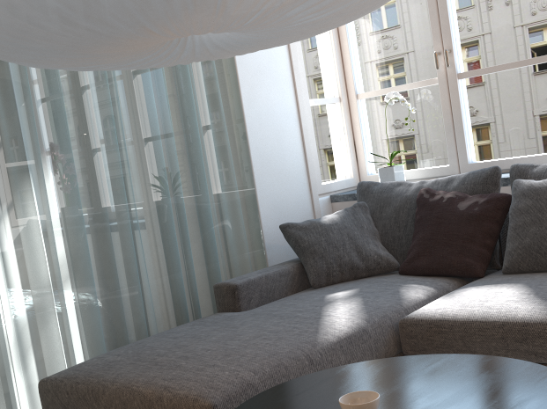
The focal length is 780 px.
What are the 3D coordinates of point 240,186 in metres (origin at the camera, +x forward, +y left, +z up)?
(4.08, 0.17, 0.09)

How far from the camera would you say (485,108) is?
62645 millimetres

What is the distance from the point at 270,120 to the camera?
430cm

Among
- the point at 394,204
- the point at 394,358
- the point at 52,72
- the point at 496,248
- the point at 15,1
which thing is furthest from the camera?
the point at 394,204

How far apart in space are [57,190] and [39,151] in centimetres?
18

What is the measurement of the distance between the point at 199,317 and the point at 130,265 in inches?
19.2

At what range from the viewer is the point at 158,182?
12.1 ft

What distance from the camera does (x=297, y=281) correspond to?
3793mm

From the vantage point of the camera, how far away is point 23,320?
3103 millimetres

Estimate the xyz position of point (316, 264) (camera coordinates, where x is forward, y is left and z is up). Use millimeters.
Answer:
(3723, -207, -287)

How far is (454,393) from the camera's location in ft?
6.02

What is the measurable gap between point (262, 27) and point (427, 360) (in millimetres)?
1022

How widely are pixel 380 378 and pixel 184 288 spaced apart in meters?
1.84

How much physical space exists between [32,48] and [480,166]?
287 cm

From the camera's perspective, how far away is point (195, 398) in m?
2.36

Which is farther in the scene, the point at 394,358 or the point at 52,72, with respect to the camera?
the point at 52,72

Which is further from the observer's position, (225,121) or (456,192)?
(225,121)

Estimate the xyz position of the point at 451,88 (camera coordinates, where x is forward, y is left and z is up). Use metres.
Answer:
(4.36, -0.99, 0.65)

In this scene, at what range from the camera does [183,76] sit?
3840mm

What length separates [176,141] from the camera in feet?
12.4

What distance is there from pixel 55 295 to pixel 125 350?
1.40 ft

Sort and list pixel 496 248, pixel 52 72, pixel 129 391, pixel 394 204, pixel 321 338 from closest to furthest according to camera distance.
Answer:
1. pixel 129 391
2. pixel 321 338
3. pixel 52 72
4. pixel 496 248
5. pixel 394 204

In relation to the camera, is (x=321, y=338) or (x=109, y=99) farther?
(x=109, y=99)
